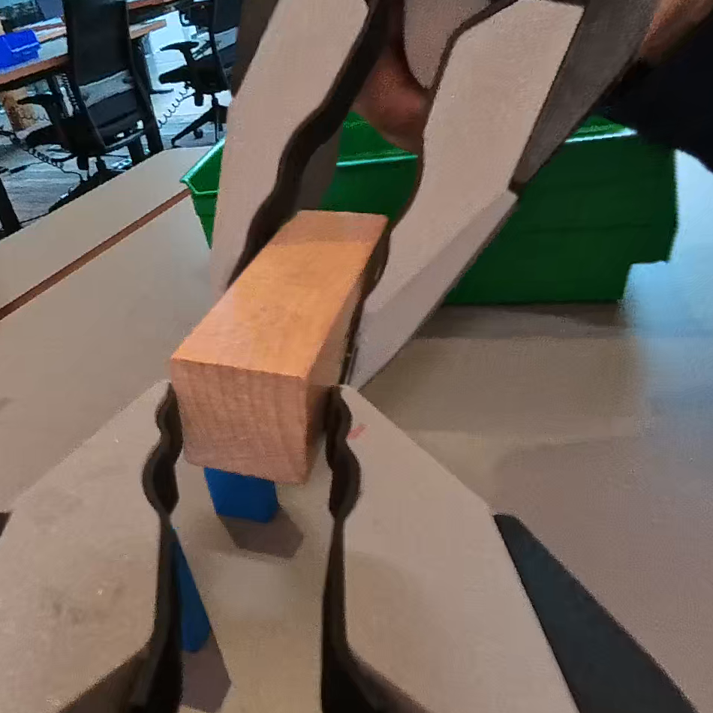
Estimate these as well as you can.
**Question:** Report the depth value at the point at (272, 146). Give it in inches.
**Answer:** Approx. 6.7 in.

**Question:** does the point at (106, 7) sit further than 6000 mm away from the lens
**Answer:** No.

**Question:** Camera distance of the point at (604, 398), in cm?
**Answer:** Approx. 34.2 cm.

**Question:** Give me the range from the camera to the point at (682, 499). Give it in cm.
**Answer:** Approx. 27.9 cm.

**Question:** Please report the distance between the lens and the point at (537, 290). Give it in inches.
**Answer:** Approx. 16.7 in.

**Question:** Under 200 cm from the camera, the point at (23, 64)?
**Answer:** No.

